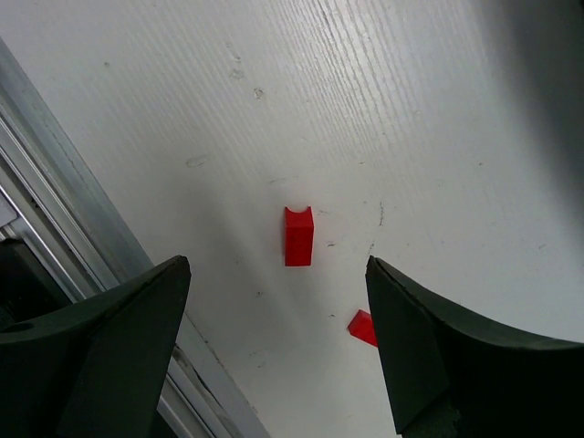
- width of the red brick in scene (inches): 0.6
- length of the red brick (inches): 1.3
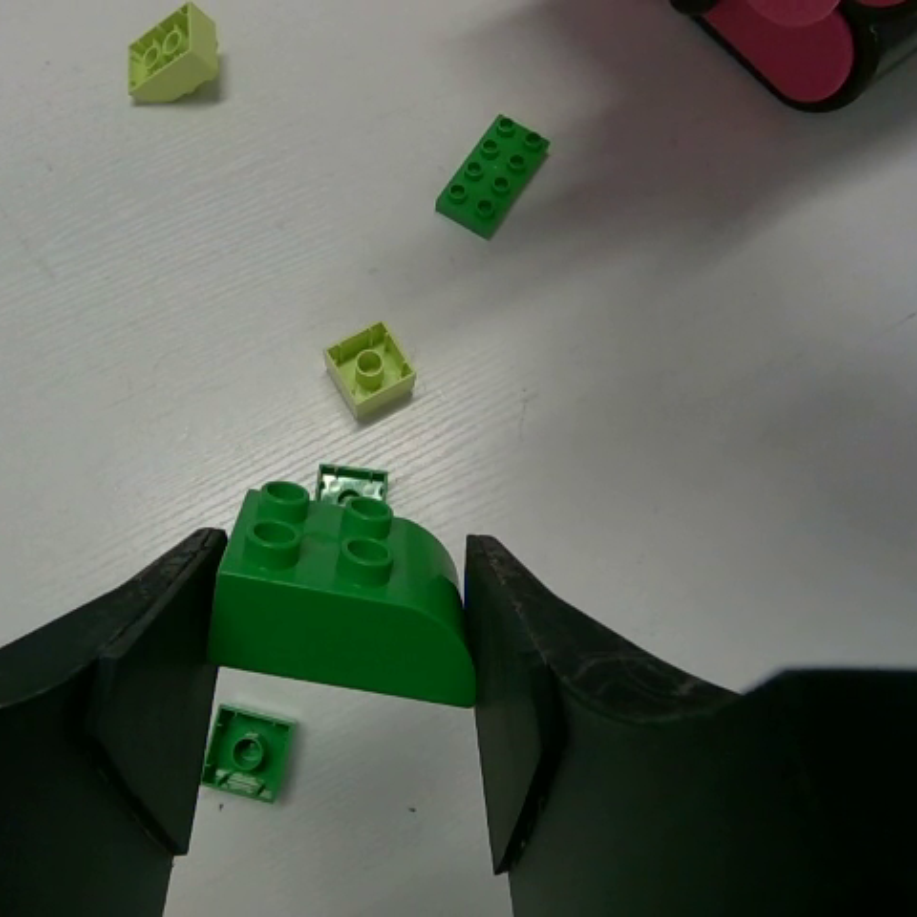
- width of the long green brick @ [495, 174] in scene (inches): 1.3
